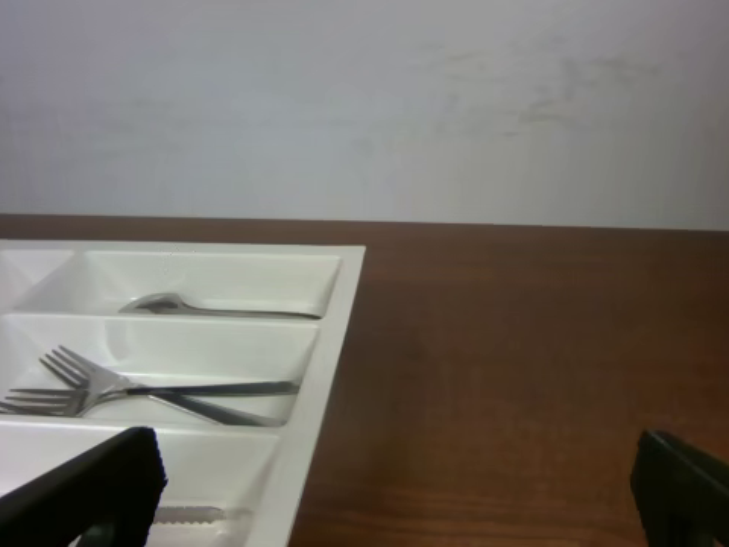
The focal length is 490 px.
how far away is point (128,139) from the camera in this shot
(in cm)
61.7cm
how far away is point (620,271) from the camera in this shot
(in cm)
49.6cm
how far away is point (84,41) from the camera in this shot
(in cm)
57.0cm
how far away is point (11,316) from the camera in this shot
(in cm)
37.7cm
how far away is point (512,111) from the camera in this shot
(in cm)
54.7cm
